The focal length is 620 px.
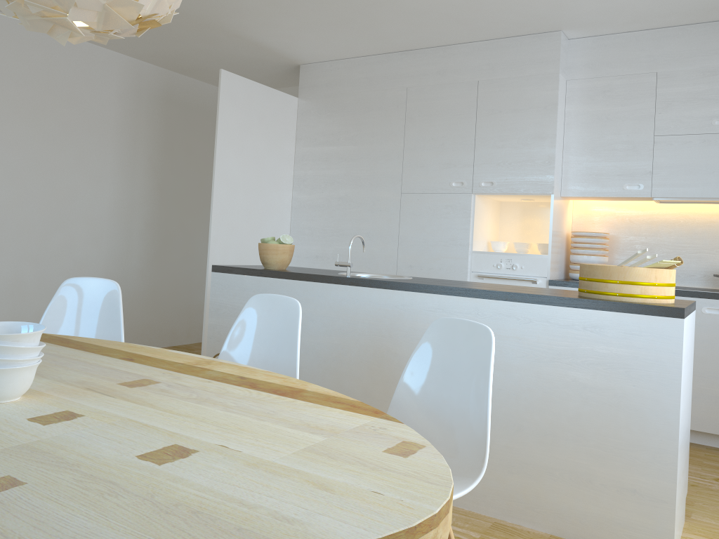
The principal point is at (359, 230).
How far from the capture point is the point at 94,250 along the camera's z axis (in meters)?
5.41

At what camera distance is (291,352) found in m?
2.28

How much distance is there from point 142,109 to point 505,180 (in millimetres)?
3417

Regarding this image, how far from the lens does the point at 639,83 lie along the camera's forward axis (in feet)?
14.0

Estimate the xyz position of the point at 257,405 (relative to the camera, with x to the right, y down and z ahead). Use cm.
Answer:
(-24, 40, 143)

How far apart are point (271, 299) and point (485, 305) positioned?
3.04 ft

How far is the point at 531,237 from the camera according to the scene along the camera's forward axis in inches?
196

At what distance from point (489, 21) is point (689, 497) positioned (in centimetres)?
309

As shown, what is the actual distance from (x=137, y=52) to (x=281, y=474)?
17.2ft

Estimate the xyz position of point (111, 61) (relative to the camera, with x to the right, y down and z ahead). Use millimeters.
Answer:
(-2192, -1492, 5487)

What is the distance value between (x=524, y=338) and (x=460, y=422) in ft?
2.86

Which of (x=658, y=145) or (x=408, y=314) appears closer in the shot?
(x=408, y=314)

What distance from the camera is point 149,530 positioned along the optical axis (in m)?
0.80

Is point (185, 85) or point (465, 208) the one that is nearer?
point (465, 208)

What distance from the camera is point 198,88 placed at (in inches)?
250

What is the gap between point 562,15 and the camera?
4.09 meters

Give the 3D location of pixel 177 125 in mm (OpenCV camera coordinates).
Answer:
(-1801, -1039, 6142)

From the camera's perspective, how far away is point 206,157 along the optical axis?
648 cm

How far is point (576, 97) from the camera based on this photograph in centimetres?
448

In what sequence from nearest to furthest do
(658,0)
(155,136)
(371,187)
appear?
(658,0) < (371,187) < (155,136)

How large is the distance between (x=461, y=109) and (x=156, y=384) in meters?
3.66

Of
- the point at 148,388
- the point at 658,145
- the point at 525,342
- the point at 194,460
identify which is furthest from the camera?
the point at 658,145

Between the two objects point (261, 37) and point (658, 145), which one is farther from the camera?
point (261, 37)
